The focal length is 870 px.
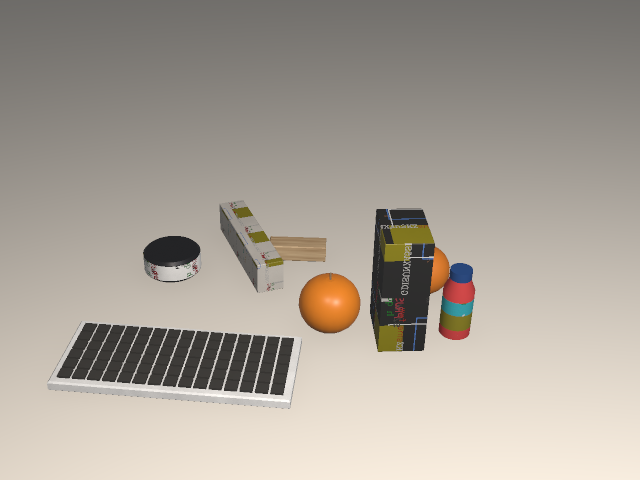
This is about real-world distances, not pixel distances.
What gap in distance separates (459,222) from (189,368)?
577mm

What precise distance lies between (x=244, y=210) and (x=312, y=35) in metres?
1.066

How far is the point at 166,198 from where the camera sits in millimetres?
1509

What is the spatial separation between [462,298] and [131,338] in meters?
0.438

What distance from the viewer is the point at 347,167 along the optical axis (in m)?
1.630

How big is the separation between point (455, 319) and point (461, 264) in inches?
2.93

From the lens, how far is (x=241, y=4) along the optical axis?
2554mm

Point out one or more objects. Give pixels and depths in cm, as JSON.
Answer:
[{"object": "box", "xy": [401, 279], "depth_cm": 109.5}, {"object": "block", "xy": [300, 248], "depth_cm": 133.0}]

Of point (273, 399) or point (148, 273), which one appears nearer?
point (273, 399)

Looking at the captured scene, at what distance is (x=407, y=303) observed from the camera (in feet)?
3.656

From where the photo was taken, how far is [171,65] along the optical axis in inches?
82.28

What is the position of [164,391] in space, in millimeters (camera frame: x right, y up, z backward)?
(-189, -184, -1056)

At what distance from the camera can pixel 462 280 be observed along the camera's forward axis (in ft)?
3.728

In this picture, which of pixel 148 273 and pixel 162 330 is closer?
pixel 162 330

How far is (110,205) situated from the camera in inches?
58.37

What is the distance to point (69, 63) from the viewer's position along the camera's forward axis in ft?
6.844

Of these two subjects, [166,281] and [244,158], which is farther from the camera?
[244,158]

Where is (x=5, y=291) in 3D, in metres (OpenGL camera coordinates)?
(-0.455, -0.074, -1.254)
